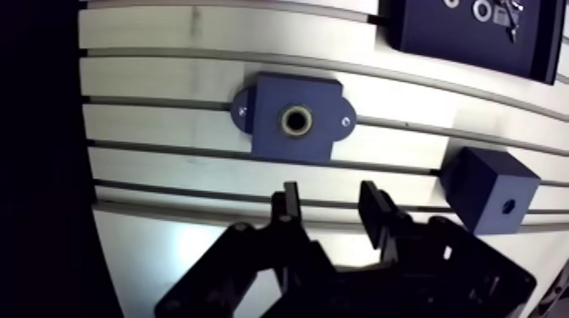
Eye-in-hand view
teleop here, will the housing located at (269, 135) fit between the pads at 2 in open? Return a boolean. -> False
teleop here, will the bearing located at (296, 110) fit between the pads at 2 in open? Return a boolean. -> True
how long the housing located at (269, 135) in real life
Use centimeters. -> I'd guess 11.8 cm.
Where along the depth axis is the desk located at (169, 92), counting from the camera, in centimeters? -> Maybe 29.6 cm.
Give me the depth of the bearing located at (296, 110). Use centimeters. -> About 27.9 cm.
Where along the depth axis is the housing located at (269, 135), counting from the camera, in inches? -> Depth: 11.5 in.
